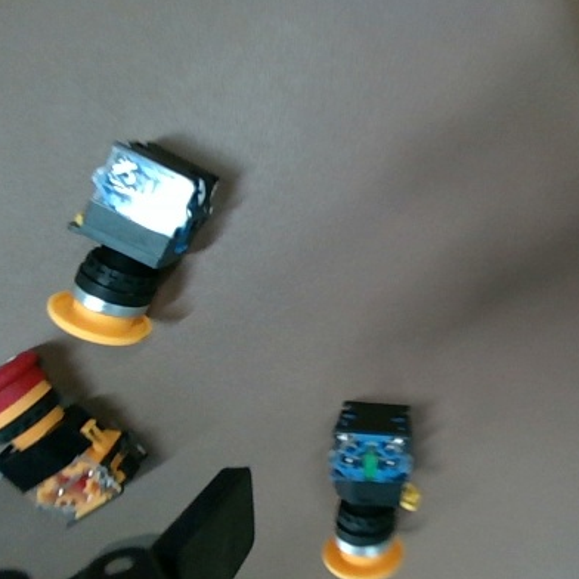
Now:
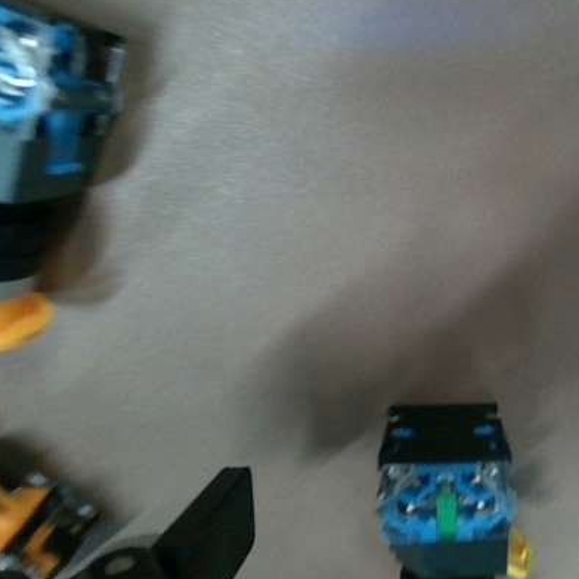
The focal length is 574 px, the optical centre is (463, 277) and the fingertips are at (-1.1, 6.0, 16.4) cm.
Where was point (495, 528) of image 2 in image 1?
[398, 477]
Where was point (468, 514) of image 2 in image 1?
[383, 467]
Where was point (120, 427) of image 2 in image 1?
[172, 398]
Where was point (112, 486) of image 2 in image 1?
[160, 436]
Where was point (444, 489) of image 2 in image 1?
[370, 450]
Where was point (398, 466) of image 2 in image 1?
[345, 434]
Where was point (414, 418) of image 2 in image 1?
[357, 409]
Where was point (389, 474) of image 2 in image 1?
[339, 438]
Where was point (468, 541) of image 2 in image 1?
[381, 483]
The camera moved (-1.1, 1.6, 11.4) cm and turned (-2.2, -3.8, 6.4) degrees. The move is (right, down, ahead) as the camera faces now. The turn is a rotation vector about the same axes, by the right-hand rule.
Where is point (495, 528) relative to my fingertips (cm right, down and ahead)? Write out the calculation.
Match in image 1: (398, 477)
Lens distortion: small
With the camera's turn undone = (398, 477) rotated by (2.2, 3.8, -6.4) degrees = (458, 456)
Disparity in y = 456 - 528 = -72 px
Pixels from centre = 456 - 277 = 179 px
Depth = (focal length * move down - pixels from centre * move ahead) / disparity = (574 * 1.6 - 179 * 11.4) / (-72) = (918.4 - 2040.6) / (-72) = -1122.2 / (-72) = 15.6 cm
Right of the camera = (x - centre x) * depth / focal length = (495 - 463) * 15.6 / 574 = 0.9 cm
Down from the camera = (y - centre y) * depth / focal length = (528 - 277) * 15.6 / 574 = 6.8 cm
Offset = (right, down, depth) - fingertips = (0.9, 6.8, 15.6) - (-1.1, 6.0, 16.4) = (2.0, 0.8, -0.8) cm
Between the fingers? yes
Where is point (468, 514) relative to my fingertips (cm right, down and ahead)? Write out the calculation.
Match in image 1: (383, 467)
Lens distortion: small
With the camera's turn undone = (383, 467) rotated by (2.2, 3.8, -6.4) degrees = (442, 447)
Disparity in y = 447 - 514 = -67 px
Pixels from centre = 447 - 277 = 170 px
Depth = (focal length * move down - pixels from centre * move ahead) / disparity = (574 * 1.6 - 170 * 11.4) / (-67) = (918.4 - 1938) / (-67) = -1019.6 / (-67) = 15.2 cm
Right of the camera = (x - centre x) * depth / focal length = (468 - 463) * 15.2 / 574 = 0.1 cm
Down from the camera = (y - centre y) * depth / focal length = (514 - 277) * 15.2 / 574 = 6.3 cm
Offset = (right, down, depth) - fingertips = (0.1, 6.3, 15.2) - (-1.1, 6.0, 16.4) = (1.2, 0.3, -1.2) cm
Between the fingers? yes
